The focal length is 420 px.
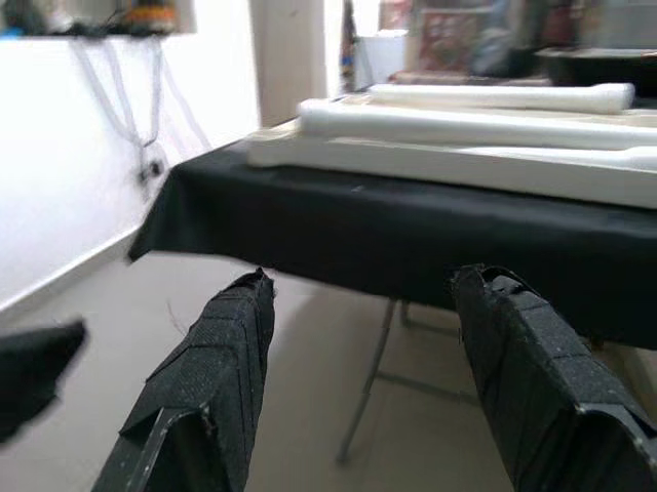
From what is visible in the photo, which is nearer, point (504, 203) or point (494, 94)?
point (504, 203)

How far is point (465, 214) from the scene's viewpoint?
0.377 meters

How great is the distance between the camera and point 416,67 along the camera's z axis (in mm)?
1455

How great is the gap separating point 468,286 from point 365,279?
330 millimetres

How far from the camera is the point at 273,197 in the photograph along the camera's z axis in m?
0.457

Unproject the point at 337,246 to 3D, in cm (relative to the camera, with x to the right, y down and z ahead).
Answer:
(0.9, 0.5, 43.3)

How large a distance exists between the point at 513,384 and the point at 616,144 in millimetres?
435

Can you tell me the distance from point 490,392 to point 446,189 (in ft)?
1.198

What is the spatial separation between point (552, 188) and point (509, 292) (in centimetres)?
37.0

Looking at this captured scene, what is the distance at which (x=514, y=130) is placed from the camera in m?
0.430

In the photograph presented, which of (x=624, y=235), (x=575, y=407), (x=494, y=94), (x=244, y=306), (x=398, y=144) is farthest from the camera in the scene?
(x=494, y=94)

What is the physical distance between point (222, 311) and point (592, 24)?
129.4 cm

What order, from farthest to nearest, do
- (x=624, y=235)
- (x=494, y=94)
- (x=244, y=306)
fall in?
(x=494, y=94), (x=624, y=235), (x=244, y=306)

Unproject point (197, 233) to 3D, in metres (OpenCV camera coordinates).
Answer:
(-0.159, -0.010, 0.510)

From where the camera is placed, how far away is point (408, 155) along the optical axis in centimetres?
44.8

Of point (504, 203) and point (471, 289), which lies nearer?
point (471, 289)

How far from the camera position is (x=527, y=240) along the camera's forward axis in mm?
355

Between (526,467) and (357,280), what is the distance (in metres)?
0.361

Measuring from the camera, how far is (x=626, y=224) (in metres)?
0.346

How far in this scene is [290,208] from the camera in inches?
17.71

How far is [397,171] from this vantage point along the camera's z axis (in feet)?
1.505

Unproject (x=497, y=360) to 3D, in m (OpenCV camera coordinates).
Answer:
(0.032, 0.023, 0.080)

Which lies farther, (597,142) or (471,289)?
(597,142)
